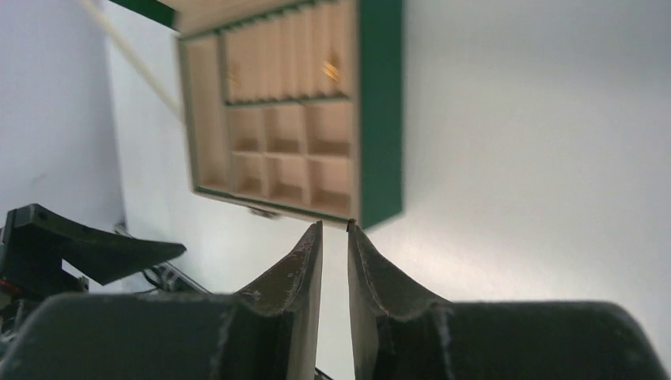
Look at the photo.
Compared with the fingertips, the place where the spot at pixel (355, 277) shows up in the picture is lower.
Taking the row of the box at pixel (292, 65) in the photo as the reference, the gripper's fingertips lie below it.
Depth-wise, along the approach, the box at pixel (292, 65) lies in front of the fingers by 15.7 centimeters.
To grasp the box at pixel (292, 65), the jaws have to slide left.
